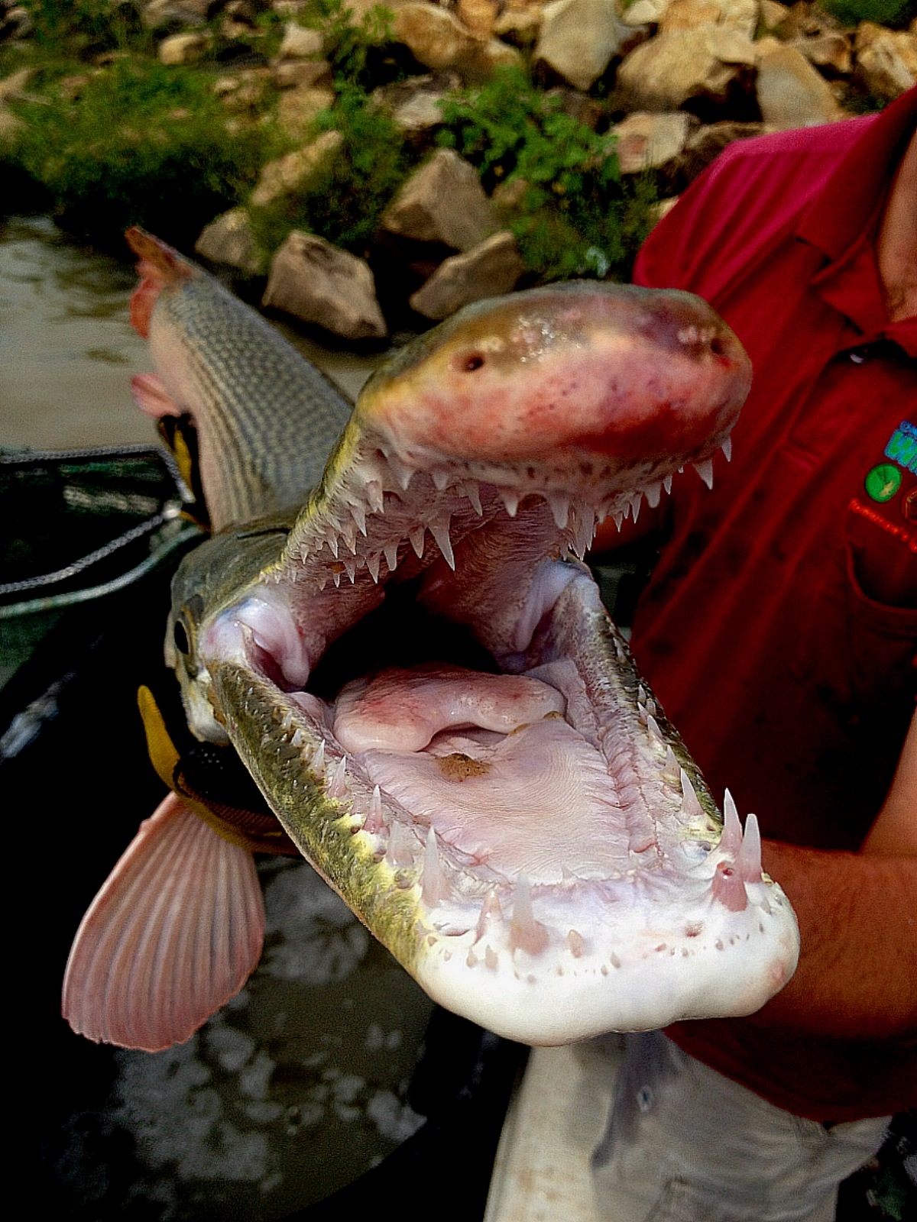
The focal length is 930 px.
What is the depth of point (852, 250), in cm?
56.6
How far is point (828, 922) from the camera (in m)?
0.44
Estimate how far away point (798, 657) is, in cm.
58.9
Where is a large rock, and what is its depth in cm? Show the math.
Position in the image: (684, 67)
Edge pixels: (617, 87), (753, 48)
Apparent span = √((753 − 617)² + (87 − 48)²) = 141 px
Physical span ≈ 42.0 cm
Depth = focal length × physical span / apparent span = 930 × 42.0 / 141 = 277.0 cm
